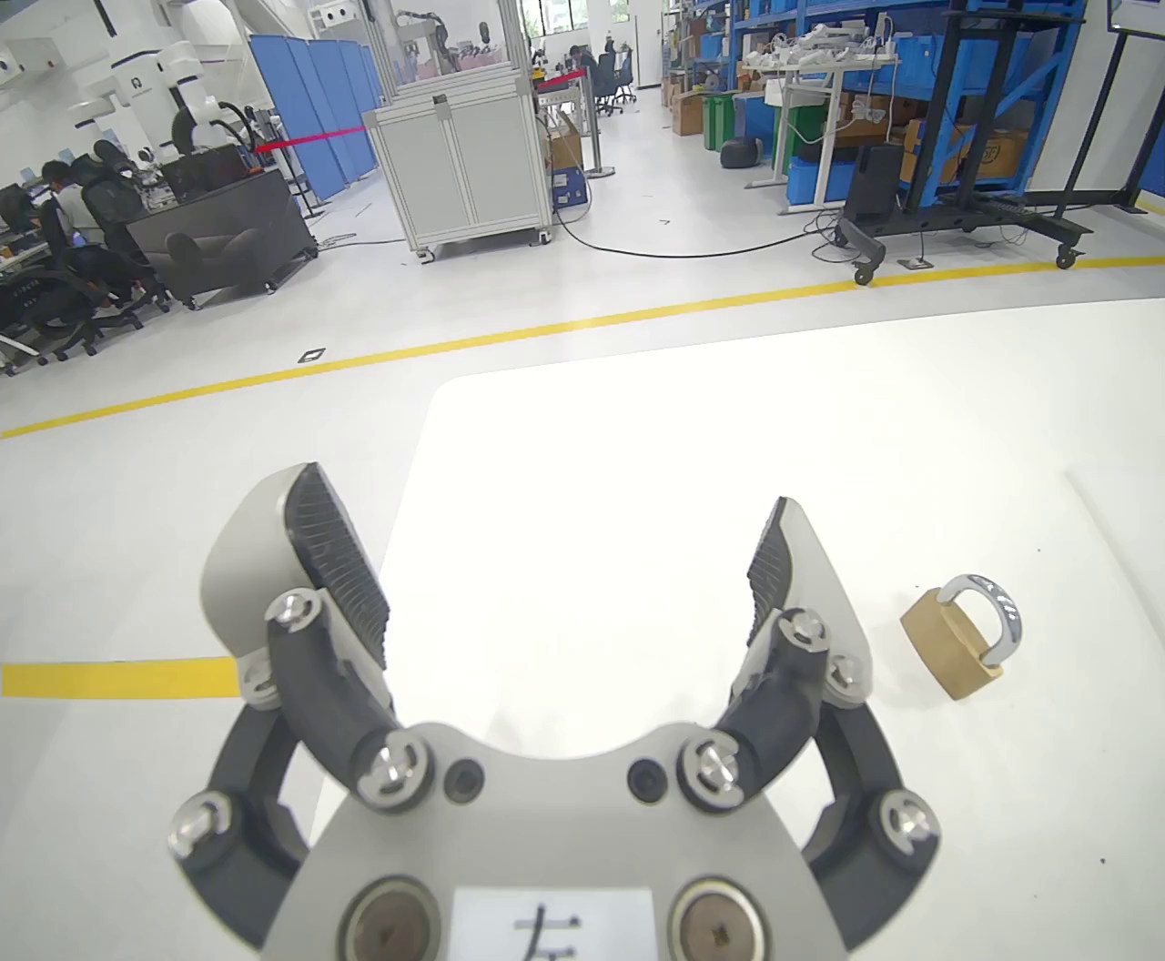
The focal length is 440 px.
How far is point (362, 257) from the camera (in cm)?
303.0
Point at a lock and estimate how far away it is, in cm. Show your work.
Pixel: (955, 641)
Edge pixels: (939, 588), (998, 676)
Size in pixels = √((998 - 939)² + (676 - 588)²) = 106 px
Physical size ≈ 4.4 cm
Depth = focal length · physical size / size in pixels = 440 · 4.4 / 106 = 18.3 cm
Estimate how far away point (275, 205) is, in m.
2.757
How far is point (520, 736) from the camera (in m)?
0.218
